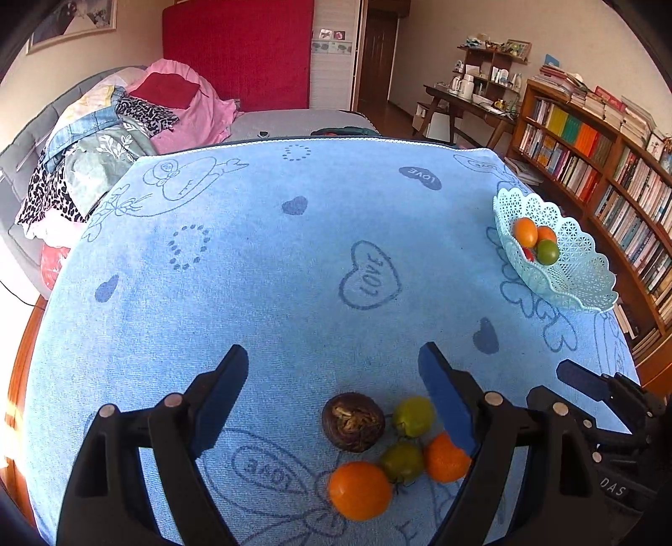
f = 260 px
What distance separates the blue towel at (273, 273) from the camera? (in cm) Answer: 23.0 cm.
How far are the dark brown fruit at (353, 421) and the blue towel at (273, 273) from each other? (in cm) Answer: 14.5 cm.
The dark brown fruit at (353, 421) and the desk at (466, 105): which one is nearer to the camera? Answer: The dark brown fruit.
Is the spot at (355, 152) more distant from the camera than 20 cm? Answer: Yep.
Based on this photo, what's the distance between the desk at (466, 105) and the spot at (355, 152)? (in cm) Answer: 181.9 cm.
